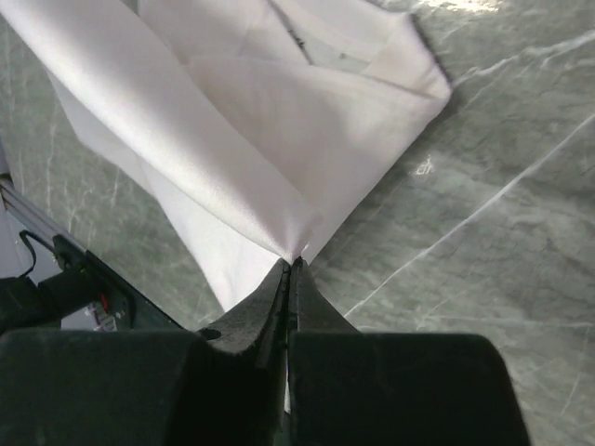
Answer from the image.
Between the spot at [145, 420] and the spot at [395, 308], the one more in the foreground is the spot at [145, 420].
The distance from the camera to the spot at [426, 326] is 25.5 cm.
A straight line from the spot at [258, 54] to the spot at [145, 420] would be 25.2 cm long.
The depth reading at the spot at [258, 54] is 24.5 cm.
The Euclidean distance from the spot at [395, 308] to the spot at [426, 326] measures 2.4 cm.
